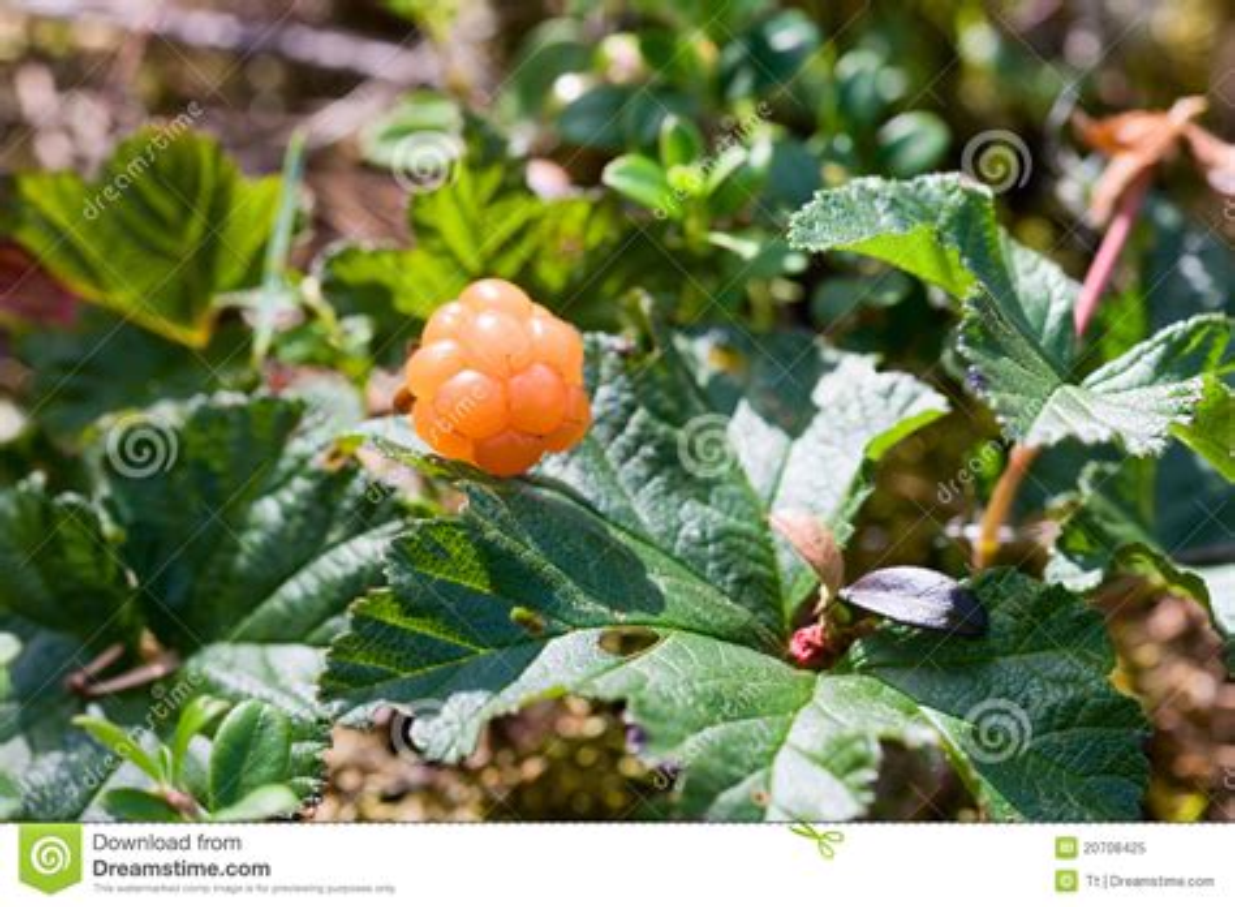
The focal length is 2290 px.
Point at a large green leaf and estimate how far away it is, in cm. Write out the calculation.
Position in the image: (723, 608)
Opposite edges: (402, 538), (1137, 718)
Apparent size = √((1137 − 402)² + (718 − 538)²) = 757 px
Real size ≈ 7.8 cm
Distance = focal length × real size / apparent size = 2290 × 7.8 / 757 = 23.6 cm
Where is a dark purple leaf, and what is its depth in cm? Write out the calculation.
Position in the image: (918, 600)
Opposite edges: (845, 587), (986, 616)
Apparent size = √((986 − 845)² + (616 − 587)²) = 144 px
Real size ≈ 1.5 cm
Distance = focal length × real size / apparent size = 2290 × 1.5 / 144 = 23.9 cm
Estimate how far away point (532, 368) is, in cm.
23.9
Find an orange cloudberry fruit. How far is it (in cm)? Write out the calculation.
Position in the image: (498, 381)
Opposite edges: (459, 295), (538, 460)
Apparent size = √((538 − 459)² + (460 − 295)²) = 183 px
Real size ≈ 1.9 cm
Distance = focal length × real size / apparent size = 2290 × 1.9 / 183 = 23.8 cm
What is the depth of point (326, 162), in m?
0.364
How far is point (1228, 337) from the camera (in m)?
0.242
